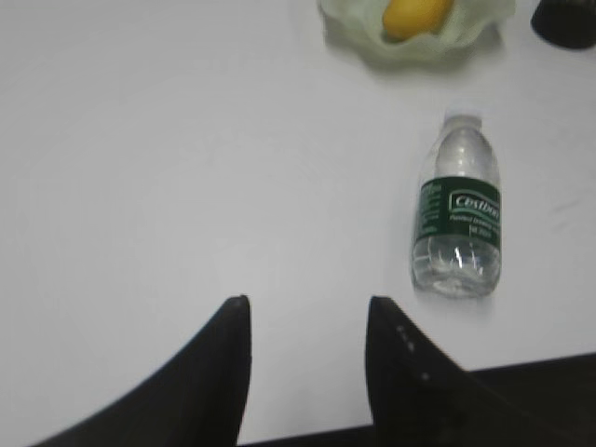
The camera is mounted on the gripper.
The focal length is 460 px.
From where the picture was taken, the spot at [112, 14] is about 52.4 centimetres away.
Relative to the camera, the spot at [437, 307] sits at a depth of 34.8 centimetres.
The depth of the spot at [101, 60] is 48.4 centimetres.
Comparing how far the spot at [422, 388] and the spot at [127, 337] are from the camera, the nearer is the spot at [422, 388].
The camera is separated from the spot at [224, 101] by 45.7 centimetres.
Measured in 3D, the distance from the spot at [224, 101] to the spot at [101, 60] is 14.3 centimetres.
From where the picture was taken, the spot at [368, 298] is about 35.0 centimetres away.
